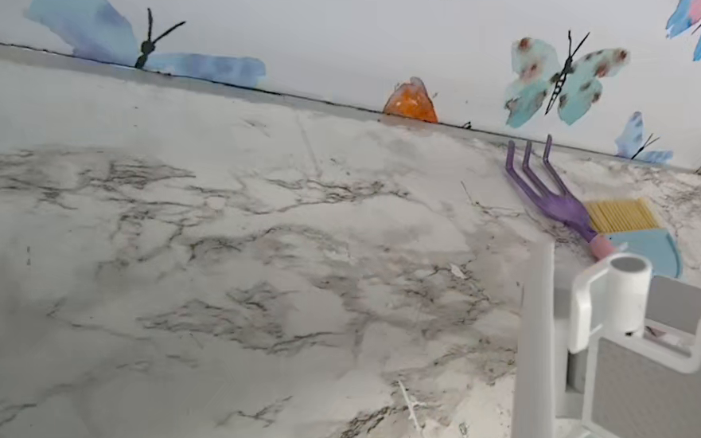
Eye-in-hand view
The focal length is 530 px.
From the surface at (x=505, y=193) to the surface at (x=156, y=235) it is 27.7 cm.
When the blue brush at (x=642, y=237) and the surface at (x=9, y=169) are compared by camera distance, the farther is the blue brush at (x=642, y=237).
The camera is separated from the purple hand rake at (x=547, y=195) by 48.3 cm.
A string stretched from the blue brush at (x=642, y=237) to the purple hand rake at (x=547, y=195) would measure 12.1 cm.
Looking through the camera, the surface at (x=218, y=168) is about 37.1 cm away.
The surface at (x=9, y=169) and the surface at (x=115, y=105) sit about 7.2 cm from each other.
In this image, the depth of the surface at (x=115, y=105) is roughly 37.7 cm.
